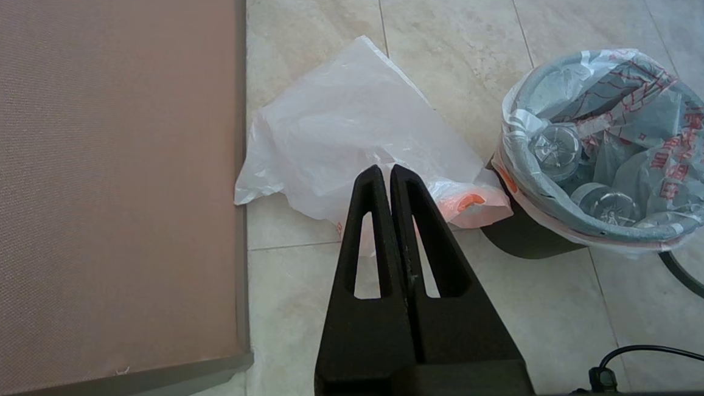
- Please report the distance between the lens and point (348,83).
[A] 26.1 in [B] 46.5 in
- [A]
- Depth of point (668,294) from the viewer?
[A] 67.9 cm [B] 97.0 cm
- [A]
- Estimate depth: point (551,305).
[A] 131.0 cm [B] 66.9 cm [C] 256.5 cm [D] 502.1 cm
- [B]
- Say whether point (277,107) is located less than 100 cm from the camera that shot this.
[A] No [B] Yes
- [B]
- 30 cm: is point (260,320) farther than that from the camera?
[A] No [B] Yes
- [B]
